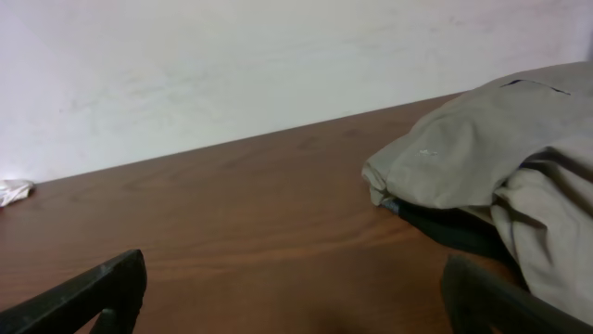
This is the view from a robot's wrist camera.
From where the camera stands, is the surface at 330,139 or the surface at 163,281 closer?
The surface at 163,281.
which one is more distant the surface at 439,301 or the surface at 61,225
The surface at 61,225.
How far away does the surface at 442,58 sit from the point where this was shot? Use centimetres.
53.9 centimeters.
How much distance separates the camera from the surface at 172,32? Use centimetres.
51.1 centimeters.
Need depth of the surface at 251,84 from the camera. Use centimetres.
55.8 centimeters.
